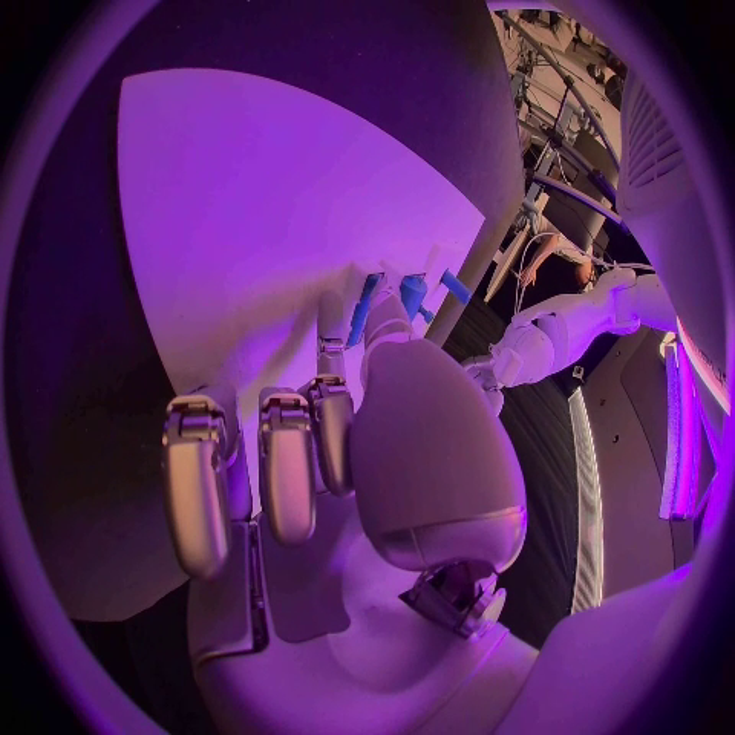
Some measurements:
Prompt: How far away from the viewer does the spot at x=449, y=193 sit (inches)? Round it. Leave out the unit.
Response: 6

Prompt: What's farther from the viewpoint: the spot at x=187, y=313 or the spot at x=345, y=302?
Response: spot at x=345, y=302

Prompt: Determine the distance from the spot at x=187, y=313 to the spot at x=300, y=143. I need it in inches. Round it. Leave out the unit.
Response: 3

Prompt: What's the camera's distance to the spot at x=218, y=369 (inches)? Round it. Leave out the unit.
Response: 4

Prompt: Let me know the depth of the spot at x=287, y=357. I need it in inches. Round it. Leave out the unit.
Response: 5

